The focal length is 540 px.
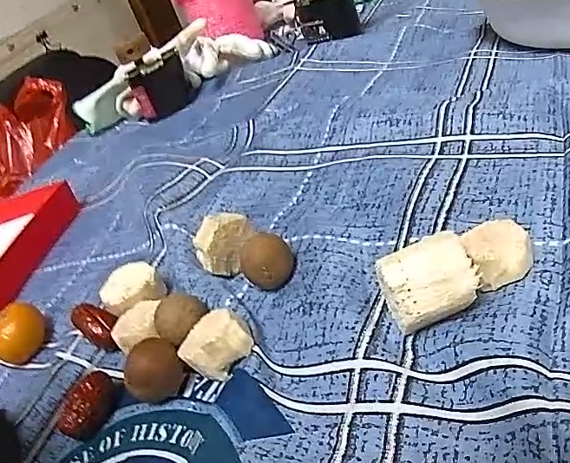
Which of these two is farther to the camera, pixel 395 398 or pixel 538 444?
pixel 395 398

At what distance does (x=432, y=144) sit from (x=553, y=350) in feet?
0.503

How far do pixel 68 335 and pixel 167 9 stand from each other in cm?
176.2

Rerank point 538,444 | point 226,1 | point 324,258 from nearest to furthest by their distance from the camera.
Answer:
point 538,444, point 324,258, point 226,1

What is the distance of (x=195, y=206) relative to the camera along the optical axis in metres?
0.310

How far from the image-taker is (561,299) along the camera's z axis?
0.158 meters

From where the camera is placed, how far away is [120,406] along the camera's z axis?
0.668 ft

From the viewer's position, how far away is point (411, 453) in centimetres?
13.5

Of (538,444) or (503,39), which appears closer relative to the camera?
(538,444)

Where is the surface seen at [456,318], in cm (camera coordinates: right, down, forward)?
(5.6, 2.8, 16.7)

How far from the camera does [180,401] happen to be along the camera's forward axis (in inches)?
7.43

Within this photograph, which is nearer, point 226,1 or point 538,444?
point 538,444

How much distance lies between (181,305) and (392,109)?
0.186 meters

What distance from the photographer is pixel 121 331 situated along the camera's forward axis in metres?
0.222

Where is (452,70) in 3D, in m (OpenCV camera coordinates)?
(0.111, -0.119, 0.358)

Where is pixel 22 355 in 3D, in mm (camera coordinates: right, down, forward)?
(-145, 56, 260)

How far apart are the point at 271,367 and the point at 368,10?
507 millimetres

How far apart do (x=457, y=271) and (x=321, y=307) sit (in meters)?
0.057

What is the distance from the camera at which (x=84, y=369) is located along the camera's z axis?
23.2cm

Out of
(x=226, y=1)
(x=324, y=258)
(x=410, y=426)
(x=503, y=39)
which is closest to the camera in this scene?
(x=410, y=426)

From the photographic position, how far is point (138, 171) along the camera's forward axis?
1.343 ft

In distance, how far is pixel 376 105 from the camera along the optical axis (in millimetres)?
335

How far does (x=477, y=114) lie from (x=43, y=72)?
1.474 meters
